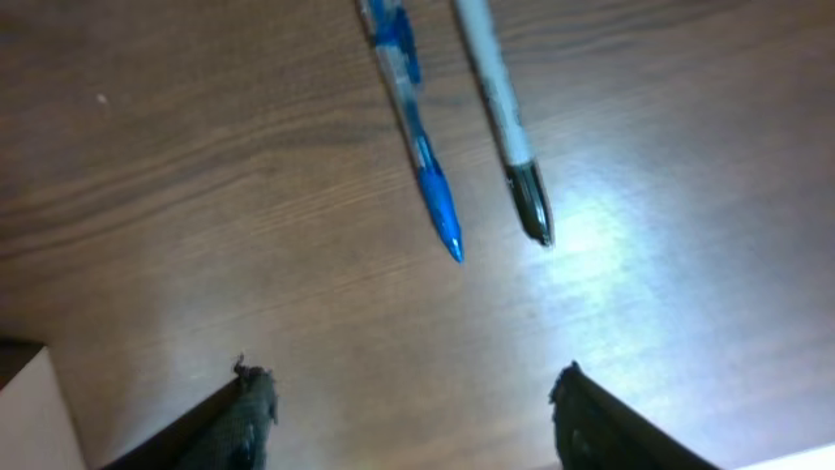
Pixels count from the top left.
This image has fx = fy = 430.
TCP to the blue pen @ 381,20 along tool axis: 12.2 cm.
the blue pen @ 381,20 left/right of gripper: Left.
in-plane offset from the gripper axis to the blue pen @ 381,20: 1.4 cm left; 7.9 cm up.
